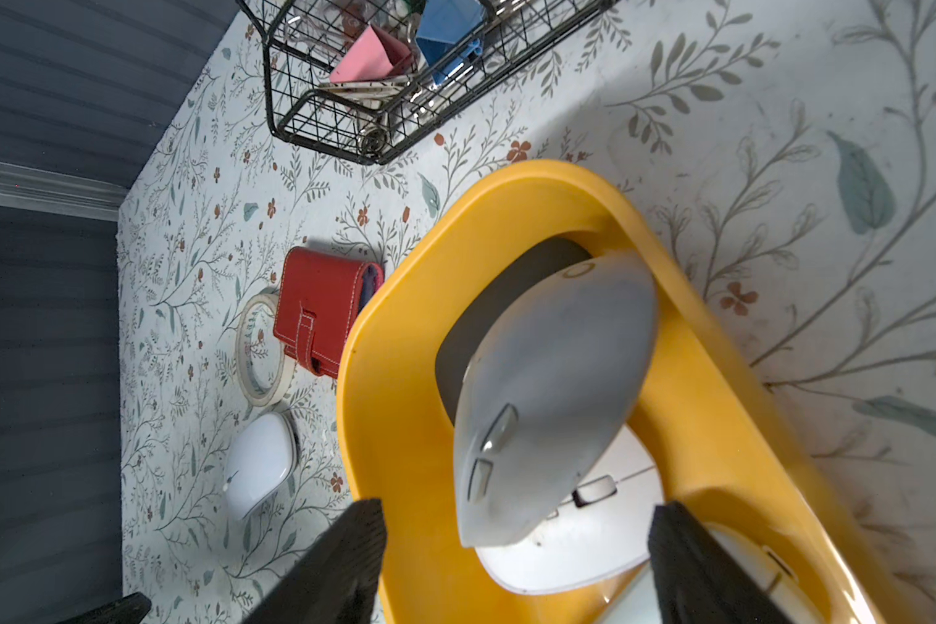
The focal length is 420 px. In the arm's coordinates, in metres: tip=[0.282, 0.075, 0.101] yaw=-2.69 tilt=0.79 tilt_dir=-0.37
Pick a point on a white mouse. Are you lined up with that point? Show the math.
White mouse: pixel (260, 461)
Going straight down, the gripper lands at: (638, 443)
Offset right in the image ≈ -0.302 m
Offset up in the image ≈ -0.059 m
Image right, in the arm's axes = (cos(yaw), sin(yaw)) = (cos(-2.69), sin(-2.69)) = (-0.900, -0.436)
Image up, in the arm's axes = (-sin(yaw), cos(yaw)) = (0.436, -0.900)
Move = offset right * image right + offset up * image up = -0.302 * (-0.900, -0.436) + (-0.059) * (0.436, -0.900) = (0.246, 0.185) m
Target = tip + move = (0.282, 0.075) + (0.246, 0.185) = (0.528, 0.260) m
Distance to move = sqrt(0.246^2 + 0.185^2) = 0.308 m
Lined up (within 0.02 m)? 0.308 >= 0.02, so no
